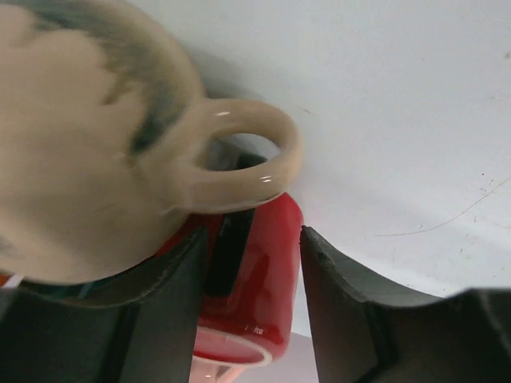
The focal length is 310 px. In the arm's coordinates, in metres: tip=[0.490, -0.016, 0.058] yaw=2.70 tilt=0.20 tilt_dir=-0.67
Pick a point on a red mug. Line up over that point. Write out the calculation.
Red mug: at (260, 271)
Where the gripper would land: (254, 230)
Error right in the picture ≈ 0.007 m
Error up in the picture ≈ -0.003 m
Picture right, in the arm's axes = (cos(yaw), sin(yaw)) = (cos(2.70), sin(2.70)) = (-0.904, 0.427)
Picture up, in the arm's axes = (-sin(yaw), cos(yaw)) = (-0.427, -0.904)
Move = error right × picture right + error up × picture up = 0.007 × (-0.904, 0.427) + (-0.003) × (-0.427, -0.904) = (-0.005, 0.006) m
Goal = tip + move = (0.490, -0.016) + (-0.005, 0.006) = (0.485, -0.010) m
Length of the move = √((-0.005)² + 0.006²) = 0.008 m
Lined up before moving (within 0.02 m)? 0.008 < 0.02, so yes
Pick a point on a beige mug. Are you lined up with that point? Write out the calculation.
Beige mug: at (87, 144)
Where the gripper would land: (254, 230)
Error right in the picture ≈ -0.036 m
Error up in the picture ≈ 0.073 m
Picture right, in the arm's axes = (cos(yaw), sin(yaw)) = (cos(2.70), sin(2.70)) = (-0.904, 0.427)
Picture up, in the arm's axes = (-sin(yaw), cos(yaw)) = (-0.427, -0.904)
Move = error right × picture right + error up × picture up = -0.036 × (-0.904, 0.427) + 0.073 × (-0.427, -0.904) = (0.001, -0.081) m
Goal = tip + move = (0.490, -0.016) + (0.001, -0.081) = (0.491, -0.097) m
Length of the move = √(0.001² + (-0.081)²) = 0.081 m
Lined up (within 0.02 m)? 0.081 ≥ 0.02, so no
